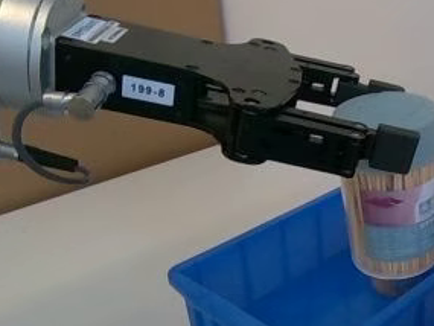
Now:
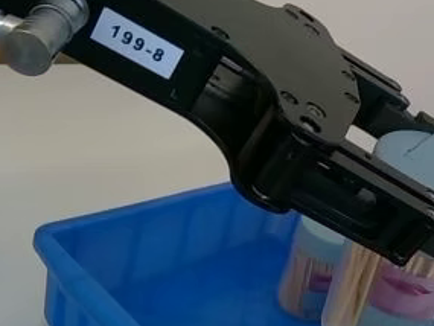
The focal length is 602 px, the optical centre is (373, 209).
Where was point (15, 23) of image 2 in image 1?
[73, 95]
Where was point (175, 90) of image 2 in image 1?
[180, 111]
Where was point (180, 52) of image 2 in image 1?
[173, 87]
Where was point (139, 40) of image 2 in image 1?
[148, 87]
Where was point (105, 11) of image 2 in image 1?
[124, 77]
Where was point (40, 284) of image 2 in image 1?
[183, 313]
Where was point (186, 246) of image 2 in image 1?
[288, 260]
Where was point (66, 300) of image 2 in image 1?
[201, 316]
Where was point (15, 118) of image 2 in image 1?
[146, 205]
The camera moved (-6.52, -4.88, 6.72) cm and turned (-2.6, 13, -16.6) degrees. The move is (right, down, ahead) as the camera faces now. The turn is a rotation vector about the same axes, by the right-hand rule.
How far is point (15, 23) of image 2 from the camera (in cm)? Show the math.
In image 1: (73, 95)
Lens distortion: small
Corrected for the turn = (73, 95) rotated by (2.6, -13, 16.6) degrees = (-66, -69)
Disparity in y = -69 - 23 = -92 px
Pixels from centre = -69 - 209 = -278 px
Depth = (focal length · move down - pixels from centre · move ahead) / disparity = (602 · (-4.88) - (-278) · 6.72) / (-92) = (-2937.76 - (-1868.16)) / (-92) = -1069.6 / (-92) = 11.6 cm
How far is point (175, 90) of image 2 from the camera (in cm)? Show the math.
In image 1: (180, 111)
Lens distortion: small
Corrected for the turn = (180, 111) rotated by (2.6, -13, 16.6) degrees = (60, -7)
Disparity in x = 60 - 175 = -115 px
Pixels from centre = 60 - 373 = -313 px
Depth = (focal length · move right - pixels from centre · move ahead) / disparity = (602 · (-6.52) - (-313) · 6.72) / (-115) = (-3925.04 - (-2103.36)) / (-115) = -1821.68 / (-115) = 15.8 cm
